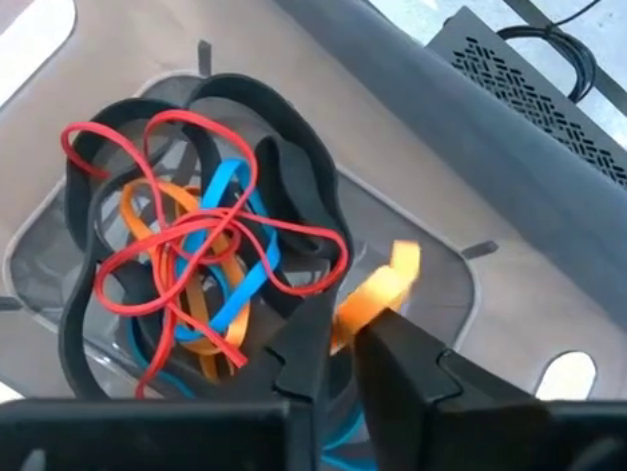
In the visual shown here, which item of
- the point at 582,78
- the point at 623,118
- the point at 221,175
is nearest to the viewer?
the point at 221,175

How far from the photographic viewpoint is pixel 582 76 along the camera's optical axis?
103.4 cm

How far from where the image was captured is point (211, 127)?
158 mm

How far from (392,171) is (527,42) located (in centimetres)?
115.8

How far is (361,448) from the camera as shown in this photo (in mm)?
155

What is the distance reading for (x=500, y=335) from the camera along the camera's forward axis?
182mm

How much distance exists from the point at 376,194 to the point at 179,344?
0.11 meters

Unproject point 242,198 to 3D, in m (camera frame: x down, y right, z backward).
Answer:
(-0.013, -0.025, -0.151)

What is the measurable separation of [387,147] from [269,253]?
0.273 feet

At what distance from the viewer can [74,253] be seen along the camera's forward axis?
0.17 m

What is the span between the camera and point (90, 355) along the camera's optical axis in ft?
0.53

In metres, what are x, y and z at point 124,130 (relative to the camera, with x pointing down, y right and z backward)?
(-0.041, -0.074, -0.165)

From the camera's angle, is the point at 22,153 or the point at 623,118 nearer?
the point at 22,153

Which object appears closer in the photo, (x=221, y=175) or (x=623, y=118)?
(x=221, y=175)

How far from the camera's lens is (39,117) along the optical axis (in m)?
0.17

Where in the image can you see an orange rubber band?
(377, 287)

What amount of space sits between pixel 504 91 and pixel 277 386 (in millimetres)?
601

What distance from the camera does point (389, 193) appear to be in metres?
0.20
